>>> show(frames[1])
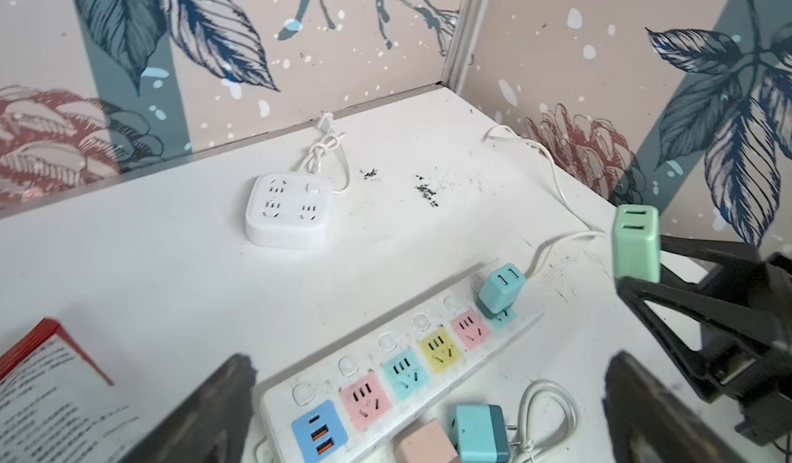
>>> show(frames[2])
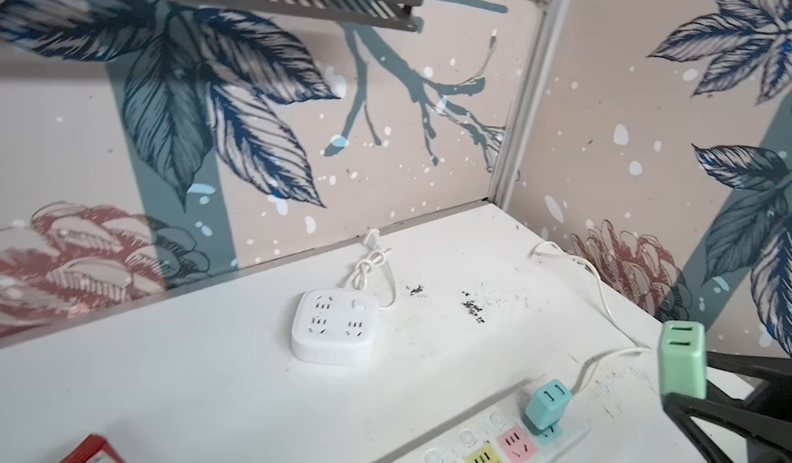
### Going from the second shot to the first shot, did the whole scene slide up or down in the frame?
up

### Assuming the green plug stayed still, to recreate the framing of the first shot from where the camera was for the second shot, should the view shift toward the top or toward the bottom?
toward the bottom

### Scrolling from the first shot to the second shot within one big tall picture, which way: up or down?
up

